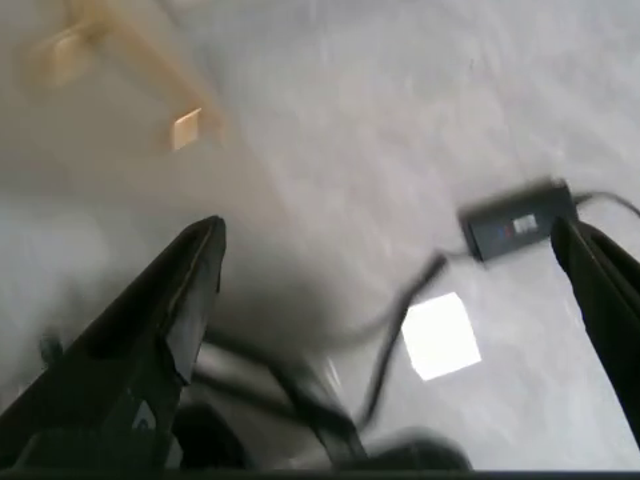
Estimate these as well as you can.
- the black adaptor @ (515, 224) depth (from camera): 76.9 cm
- range to the surface at (115, 270): 83.2 cm
- depth of the surface at (75, 311): 83.9 cm
